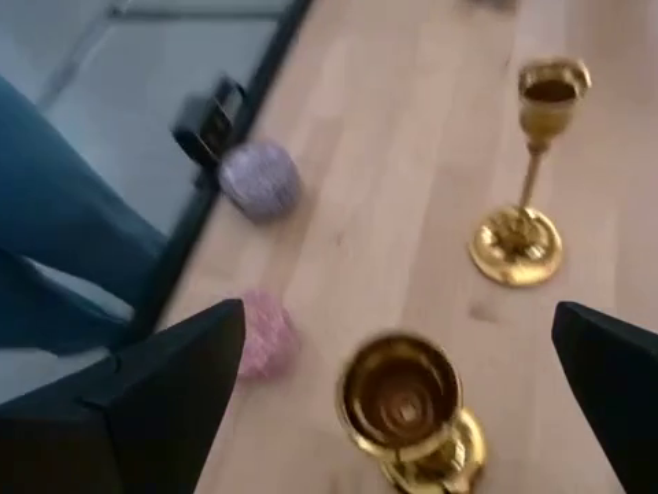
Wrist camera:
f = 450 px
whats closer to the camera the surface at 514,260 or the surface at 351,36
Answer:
surface at 514,260
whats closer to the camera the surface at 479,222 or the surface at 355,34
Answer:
surface at 479,222
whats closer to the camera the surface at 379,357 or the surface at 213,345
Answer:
surface at 213,345
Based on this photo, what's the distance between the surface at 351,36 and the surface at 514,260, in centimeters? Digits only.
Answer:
31.2
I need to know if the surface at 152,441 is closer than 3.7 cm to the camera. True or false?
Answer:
false
